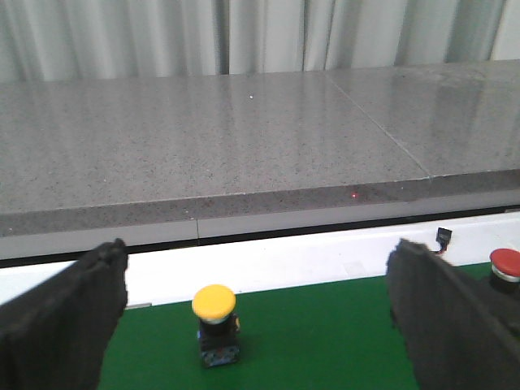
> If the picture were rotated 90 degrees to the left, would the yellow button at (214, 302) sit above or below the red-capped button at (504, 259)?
Below
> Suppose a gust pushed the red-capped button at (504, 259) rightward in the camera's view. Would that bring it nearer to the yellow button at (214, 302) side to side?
No
